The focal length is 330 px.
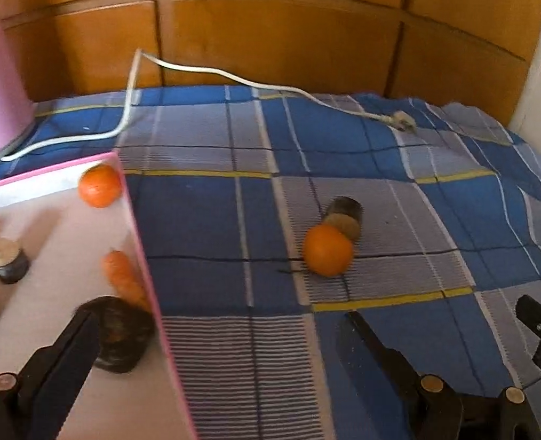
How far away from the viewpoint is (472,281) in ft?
0.88

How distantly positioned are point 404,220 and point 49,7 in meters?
0.56

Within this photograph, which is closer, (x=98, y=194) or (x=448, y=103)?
(x=98, y=194)

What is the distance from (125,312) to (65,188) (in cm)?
17.2

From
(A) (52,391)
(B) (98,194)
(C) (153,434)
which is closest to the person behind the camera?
(A) (52,391)

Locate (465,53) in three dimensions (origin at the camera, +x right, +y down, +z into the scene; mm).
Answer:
(387, -309, 487)

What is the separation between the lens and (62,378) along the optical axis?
0.07m

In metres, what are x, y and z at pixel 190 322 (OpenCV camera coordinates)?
(-0.052, 0.069, 0.208)

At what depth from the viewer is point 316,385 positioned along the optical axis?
0.616 ft

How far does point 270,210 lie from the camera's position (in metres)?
0.30

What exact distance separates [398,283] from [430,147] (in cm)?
21.1

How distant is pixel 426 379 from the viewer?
74 millimetres

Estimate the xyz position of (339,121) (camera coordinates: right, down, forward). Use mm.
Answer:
(91, -124, 401)

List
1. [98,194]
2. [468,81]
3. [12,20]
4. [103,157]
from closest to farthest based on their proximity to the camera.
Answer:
[98,194], [103,157], [12,20], [468,81]

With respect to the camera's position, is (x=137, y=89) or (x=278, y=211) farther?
(x=137, y=89)

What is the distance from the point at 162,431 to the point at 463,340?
9.07 inches

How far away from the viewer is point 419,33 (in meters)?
0.46

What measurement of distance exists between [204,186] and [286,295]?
0.14 meters

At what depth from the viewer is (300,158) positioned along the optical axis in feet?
1.19

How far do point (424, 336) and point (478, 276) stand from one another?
0.345ft

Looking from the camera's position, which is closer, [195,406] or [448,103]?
[195,406]

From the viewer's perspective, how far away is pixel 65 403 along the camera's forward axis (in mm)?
65

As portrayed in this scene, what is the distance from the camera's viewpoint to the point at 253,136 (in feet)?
1.26
